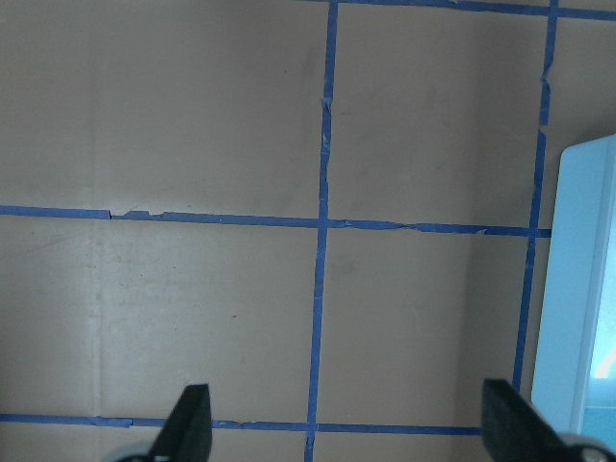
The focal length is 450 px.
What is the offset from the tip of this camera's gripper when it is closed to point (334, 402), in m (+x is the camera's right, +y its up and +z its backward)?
(0.017, -0.143, -0.362)

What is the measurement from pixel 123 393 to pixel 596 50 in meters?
0.652

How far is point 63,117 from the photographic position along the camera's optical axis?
0.476m

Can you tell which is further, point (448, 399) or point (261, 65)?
point (448, 399)

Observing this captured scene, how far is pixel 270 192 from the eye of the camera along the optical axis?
0.492 m

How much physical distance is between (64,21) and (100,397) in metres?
0.412

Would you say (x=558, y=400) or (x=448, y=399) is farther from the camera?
(x=448, y=399)

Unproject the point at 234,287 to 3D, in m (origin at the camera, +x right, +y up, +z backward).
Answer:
(-0.085, -0.063, -0.503)

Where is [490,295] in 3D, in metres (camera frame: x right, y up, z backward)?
(0.207, -0.074, -0.513)

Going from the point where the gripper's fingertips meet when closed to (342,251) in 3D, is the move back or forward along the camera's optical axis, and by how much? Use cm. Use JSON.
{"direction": "forward", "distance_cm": 34.2}

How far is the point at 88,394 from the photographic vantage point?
0.512 metres

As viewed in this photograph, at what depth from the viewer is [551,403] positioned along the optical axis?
1.572ft

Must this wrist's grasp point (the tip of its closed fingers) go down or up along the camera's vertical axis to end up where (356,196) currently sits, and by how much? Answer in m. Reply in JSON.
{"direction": "up", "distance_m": 0.096}

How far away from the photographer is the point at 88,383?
511 mm

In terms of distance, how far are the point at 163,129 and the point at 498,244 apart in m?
0.392

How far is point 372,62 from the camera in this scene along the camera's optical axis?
0.479 metres

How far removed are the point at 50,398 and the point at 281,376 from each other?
26.6cm

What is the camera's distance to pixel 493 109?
48.9 cm

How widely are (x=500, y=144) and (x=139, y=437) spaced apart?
1.736ft

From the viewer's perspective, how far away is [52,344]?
50.4 centimetres

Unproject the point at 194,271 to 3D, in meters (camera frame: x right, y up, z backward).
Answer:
(-0.128, -0.046, -0.500)

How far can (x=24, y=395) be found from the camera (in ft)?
1.672

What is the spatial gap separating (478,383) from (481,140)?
0.281m

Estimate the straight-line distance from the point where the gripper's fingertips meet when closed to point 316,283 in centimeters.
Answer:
34.5
